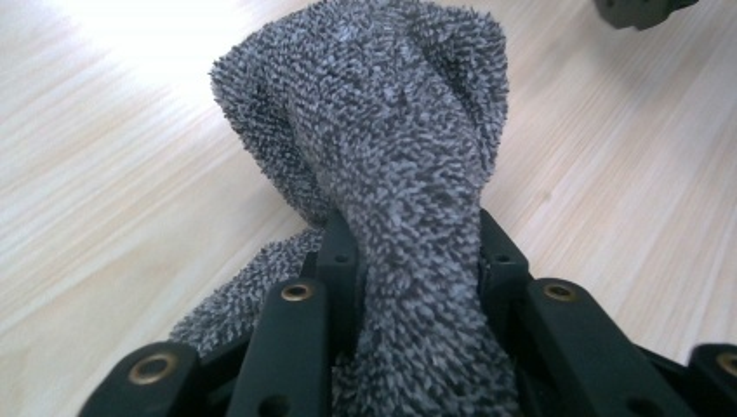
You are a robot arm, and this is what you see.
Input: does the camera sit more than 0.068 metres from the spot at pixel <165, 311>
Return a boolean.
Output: True
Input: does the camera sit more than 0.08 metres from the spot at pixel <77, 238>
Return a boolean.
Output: True
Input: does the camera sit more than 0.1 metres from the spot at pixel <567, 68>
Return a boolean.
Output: True
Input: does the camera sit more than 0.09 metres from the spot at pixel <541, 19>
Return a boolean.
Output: True
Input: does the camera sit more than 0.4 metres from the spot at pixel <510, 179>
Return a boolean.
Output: False
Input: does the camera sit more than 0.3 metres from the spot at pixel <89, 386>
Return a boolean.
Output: False
